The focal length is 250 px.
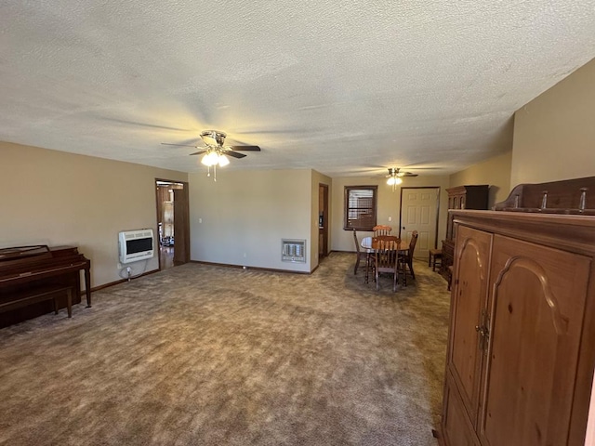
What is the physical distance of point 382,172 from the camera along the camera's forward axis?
6.01 meters

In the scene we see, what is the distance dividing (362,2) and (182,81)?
45.5 inches

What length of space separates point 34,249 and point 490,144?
6121 mm

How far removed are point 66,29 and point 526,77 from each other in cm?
247

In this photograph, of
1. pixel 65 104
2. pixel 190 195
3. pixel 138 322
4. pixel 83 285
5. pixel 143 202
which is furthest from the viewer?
pixel 190 195

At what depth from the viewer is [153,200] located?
17.7ft

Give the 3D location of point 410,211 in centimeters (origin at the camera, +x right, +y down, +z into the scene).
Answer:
(317, -33, 707)

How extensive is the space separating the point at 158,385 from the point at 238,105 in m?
2.42

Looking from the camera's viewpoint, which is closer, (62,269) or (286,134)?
(286,134)

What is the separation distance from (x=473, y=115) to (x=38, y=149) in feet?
17.8

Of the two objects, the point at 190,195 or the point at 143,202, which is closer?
the point at 143,202

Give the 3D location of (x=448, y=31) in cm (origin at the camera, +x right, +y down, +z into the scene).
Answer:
(68, -86, 113)

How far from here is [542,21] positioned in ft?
3.46

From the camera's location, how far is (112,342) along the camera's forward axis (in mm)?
2791

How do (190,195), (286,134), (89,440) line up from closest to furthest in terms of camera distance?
(89,440) < (286,134) < (190,195)

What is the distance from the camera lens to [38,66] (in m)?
1.46

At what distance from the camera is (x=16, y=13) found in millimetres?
1059

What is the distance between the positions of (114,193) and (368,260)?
4.95 m

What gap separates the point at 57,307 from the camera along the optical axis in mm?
3506

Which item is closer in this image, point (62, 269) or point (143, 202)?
point (62, 269)

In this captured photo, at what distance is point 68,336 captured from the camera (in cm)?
289

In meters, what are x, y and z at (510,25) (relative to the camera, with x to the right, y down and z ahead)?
(0.92, -0.85, 1.08)

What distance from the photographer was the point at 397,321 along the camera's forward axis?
3.34 metres
